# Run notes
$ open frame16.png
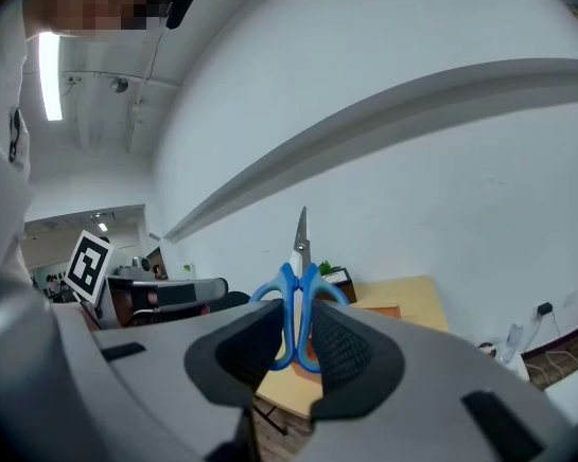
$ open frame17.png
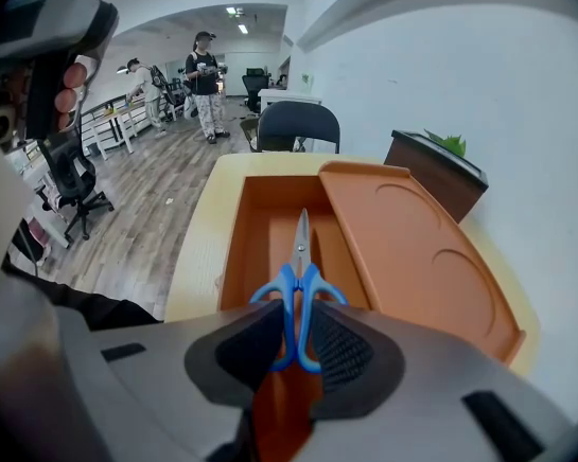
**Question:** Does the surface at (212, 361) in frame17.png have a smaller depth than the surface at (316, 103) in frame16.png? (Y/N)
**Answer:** Y.

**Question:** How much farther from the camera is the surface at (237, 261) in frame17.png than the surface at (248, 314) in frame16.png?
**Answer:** 0.064m.

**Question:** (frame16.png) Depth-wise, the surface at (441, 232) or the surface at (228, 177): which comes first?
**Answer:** The surface at (441, 232).

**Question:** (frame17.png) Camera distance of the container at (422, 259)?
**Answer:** 0.110m.

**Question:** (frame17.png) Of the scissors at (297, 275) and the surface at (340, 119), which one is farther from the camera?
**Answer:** The surface at (340, 119).

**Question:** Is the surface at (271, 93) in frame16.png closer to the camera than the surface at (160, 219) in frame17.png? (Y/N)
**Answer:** Y.

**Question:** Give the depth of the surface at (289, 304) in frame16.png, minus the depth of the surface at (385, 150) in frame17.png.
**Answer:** -0.499m.

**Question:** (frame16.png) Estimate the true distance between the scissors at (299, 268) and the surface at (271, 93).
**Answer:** 0.935m.

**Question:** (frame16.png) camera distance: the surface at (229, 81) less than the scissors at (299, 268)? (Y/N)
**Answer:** N.

